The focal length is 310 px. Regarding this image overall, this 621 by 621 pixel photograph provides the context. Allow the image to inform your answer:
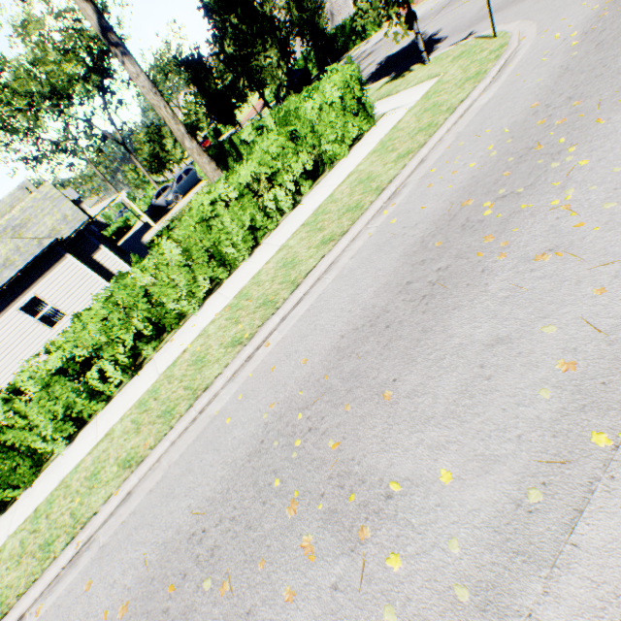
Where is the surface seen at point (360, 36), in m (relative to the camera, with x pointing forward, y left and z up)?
(24.12, -3.88, 21.30)

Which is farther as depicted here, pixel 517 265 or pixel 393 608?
pixel 517 265

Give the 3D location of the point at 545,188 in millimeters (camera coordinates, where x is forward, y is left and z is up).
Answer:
(3967, -3006, 1556)

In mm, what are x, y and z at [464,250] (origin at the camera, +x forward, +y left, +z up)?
(4090, -2026, 786)

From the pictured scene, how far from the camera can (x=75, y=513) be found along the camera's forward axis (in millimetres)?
5184

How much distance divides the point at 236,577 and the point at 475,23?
15.7 meters

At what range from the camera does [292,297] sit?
18.5ft

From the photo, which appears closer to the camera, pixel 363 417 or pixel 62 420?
pixel 363 417

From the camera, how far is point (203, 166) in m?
13.2

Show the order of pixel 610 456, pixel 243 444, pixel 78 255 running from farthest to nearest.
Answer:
1. pixel 78 255
2. pixel 243 444
3. pixel 610 456

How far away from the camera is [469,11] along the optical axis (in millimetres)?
12039

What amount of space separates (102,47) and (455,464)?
39.6 m

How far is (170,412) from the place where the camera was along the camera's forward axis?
5508 mm

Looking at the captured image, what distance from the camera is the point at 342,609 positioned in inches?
94.6

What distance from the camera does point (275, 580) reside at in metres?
2.82

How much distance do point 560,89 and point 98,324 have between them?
9.89m

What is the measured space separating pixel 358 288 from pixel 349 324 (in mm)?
718

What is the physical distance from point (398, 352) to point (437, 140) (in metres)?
5.21

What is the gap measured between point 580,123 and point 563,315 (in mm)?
3415

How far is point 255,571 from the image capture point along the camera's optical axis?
297cm

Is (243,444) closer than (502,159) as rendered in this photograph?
Yes

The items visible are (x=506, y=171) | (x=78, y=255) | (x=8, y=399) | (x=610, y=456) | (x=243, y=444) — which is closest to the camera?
(x=610, y=456)

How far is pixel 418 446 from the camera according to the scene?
9.34 feet
